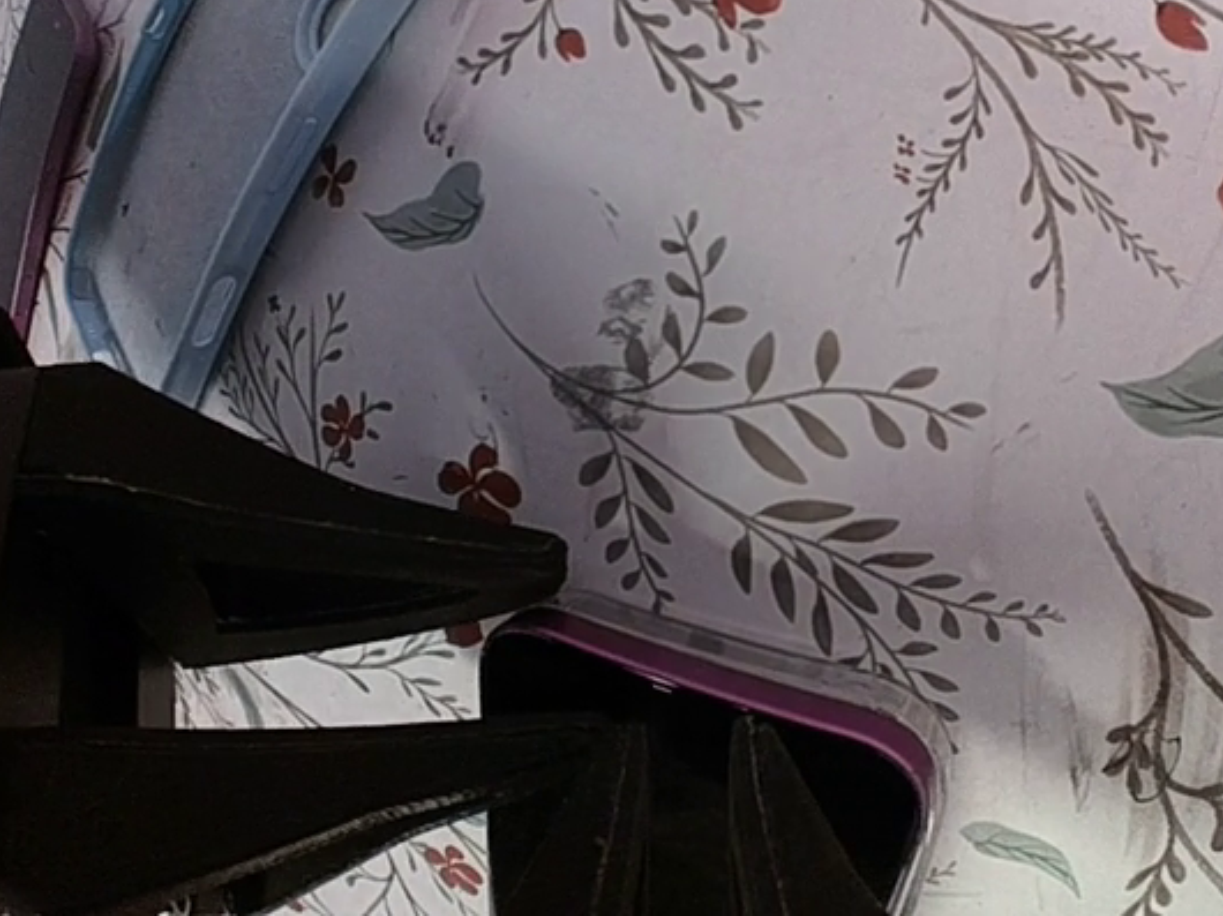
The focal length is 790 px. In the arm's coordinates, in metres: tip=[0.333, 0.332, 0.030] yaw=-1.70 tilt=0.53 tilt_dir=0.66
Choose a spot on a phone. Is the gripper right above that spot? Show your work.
Phone: pixel (54, 63)
Spot straight below the gripper: (740, 687)
Error right in the picture ≈ -0.215 m
Error up in the picture ≈ 0.142 m
Picture right, in the arm's axes = (cos(yaw), sin(yaw)) = (cos(-1.70), sin(-1.70)) = (-0.129, -0.992)
Picture up, in the arm's axes = (-sin(yaw), cos(yaw)) = (0.992, -0.129)
Move = error right × picture right + error up × picture up = -0.215 × (-0.129, -0.992) + 0.142 × (0.992, -0.129) = (0.169, 0.195) m
Target = tip + move = (0.333, 0.332) + (0.169, 0.195) = (0.502, 0.527) m
Distance to move = √(0.169² + 0.195²) = 0.258 m
Lined up (within 0.02 m)? 0.258 ≥ 0.02, so no
